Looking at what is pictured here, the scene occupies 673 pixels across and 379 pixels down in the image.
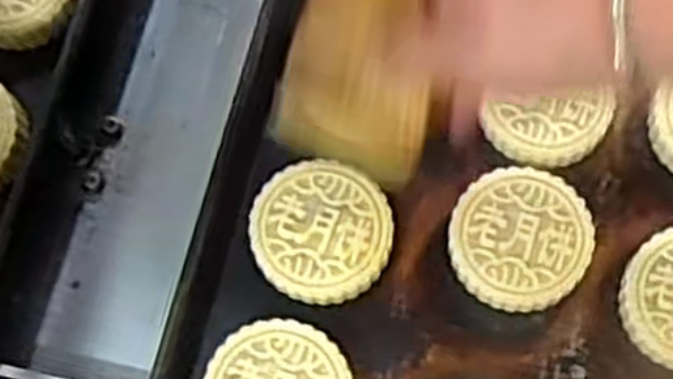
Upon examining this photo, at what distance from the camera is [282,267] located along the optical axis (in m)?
0.511

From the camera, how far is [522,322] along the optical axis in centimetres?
51.7

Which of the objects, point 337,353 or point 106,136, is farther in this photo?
point 106,136

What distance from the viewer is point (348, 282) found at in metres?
0.508

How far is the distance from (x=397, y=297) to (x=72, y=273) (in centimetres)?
18.2

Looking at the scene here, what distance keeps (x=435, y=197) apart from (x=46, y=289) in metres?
0.219

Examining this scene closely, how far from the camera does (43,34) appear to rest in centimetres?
57.6

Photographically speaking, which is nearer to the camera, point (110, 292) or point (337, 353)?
point (337, 353)

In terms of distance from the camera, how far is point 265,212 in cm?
51.9

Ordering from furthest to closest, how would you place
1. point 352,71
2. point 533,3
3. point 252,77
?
1. point 252,77
2. point 352,71
3. point 533,3

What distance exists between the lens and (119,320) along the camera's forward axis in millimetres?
558

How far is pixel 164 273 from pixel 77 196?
0.068m

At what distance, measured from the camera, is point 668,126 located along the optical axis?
0.518m

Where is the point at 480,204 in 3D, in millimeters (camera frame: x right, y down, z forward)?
(73, 8, 514)

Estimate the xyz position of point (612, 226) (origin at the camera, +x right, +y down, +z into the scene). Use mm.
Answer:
(147, 20, 531)

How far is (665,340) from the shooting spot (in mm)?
485

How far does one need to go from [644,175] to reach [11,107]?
339 mm

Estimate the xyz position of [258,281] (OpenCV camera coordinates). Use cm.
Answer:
(-4.0, 4.7, 52.0)

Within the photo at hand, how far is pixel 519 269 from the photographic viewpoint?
500mm

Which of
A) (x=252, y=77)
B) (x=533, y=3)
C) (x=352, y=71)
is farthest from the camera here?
(x=252, y=77)

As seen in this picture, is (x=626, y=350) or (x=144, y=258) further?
(x=144, y=258)

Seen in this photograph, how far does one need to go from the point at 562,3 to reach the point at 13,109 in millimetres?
301

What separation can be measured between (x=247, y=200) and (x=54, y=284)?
0.393ft
